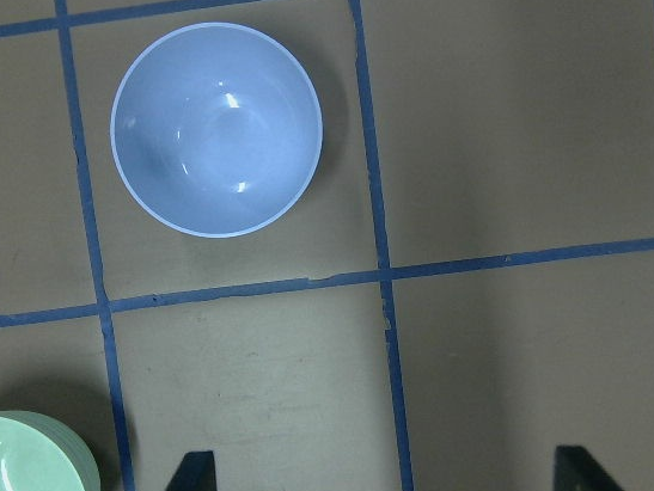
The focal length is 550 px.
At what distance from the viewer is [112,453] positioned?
482 mm

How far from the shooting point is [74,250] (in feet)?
1.562

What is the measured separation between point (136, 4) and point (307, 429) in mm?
383

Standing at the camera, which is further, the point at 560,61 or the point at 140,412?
the point at 140,412

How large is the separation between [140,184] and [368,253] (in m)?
0.186

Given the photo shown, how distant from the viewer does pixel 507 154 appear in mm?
453

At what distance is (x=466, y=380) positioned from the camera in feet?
1.514

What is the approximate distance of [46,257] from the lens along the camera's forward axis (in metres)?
0.478

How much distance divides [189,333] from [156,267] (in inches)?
2.50

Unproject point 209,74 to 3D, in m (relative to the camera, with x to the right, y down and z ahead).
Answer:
(-0.090, -0.132, 0.434)

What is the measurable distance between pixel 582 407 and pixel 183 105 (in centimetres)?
41.0

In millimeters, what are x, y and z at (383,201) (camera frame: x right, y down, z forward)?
(47, -37, 461)

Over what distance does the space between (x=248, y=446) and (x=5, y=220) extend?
0.284m

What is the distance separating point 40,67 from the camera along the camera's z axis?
1.546 ft

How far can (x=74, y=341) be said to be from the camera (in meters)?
0.480

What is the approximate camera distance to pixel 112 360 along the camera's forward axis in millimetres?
479

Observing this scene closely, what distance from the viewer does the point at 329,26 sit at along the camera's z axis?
1.498 feet

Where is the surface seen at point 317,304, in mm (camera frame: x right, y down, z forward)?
(-8, 50, 467)

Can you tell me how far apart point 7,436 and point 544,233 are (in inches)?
19.03
